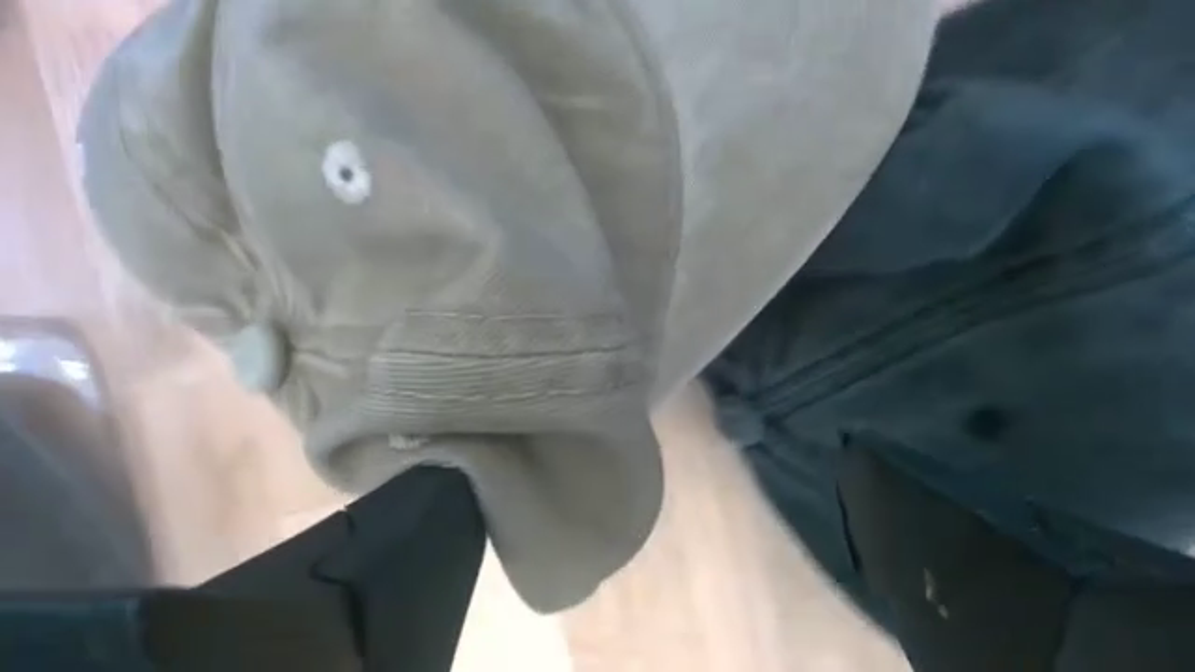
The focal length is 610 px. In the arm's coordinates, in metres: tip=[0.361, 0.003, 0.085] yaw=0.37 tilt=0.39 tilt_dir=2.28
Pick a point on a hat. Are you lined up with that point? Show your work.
Hat: at (471, 204)
Where the gripper would land: (671, 404)
Error right in the image ≈ -0.026 m
Error up in the image ≈ 0.039 m
Image right, in the arm's axes = (cos(yaw), sin(yaw)) = (cos(0.37), sin(0.37)) = (0.932, 0.362)
Image up, in the arm's axes = (-sin(yaw), cos(yaw)) = (-0.362, 0.932)
Move = error right × image right + error up × image up = -0.026 × (0.932, 0.362) + 0.039 × (-0.362, 0.932) = (-0.038, 0.027) m
Target = tip + move = (0.361, 0.003) + (-0.038, 0.027) = (0.323, 0.030) m
Length of the move = √((-0.038)² + 0.027²) = 0.047 m
Lined up (within 0.02 m)? 0.047 ≥ 0.02, so no
